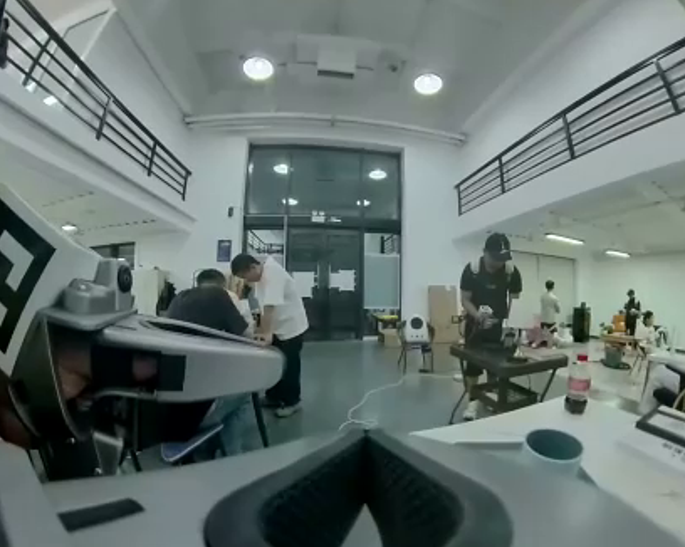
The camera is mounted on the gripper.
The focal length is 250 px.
Q: Range to point (551, 433)? Give it in metres.
A: approximately 0.23 metres
Q: If I'm looking through this camera, how far away is the cup located at (551, 448)? Give it in metres.
A: approximately 0.23 metres
Q: Roughly how far is point (455, 333) from the cup located at (551, 448) in the actual scene? Give it in metres.
A: approximately 5.43 metres
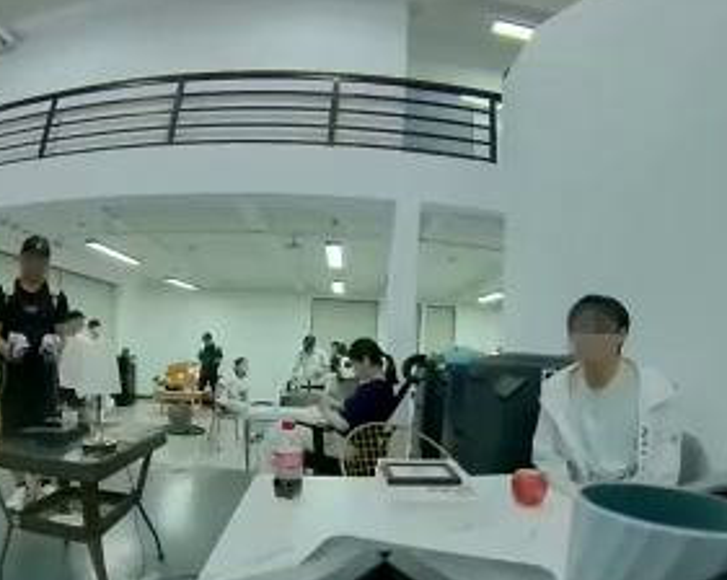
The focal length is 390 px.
Q: Range to point (705, 185)? Give it in metres.
A: approximately 1.24 metres
Q: If I'm looking through this camera, how far away is the cup located at (663, 534)? Give it in metres.
A: approximately 0.08 metres
Q: Roughly how far is point (244, 141) from the cup located at (663, 534) in the actual scene? Give it in metres.
A: approximately 3.84 metres
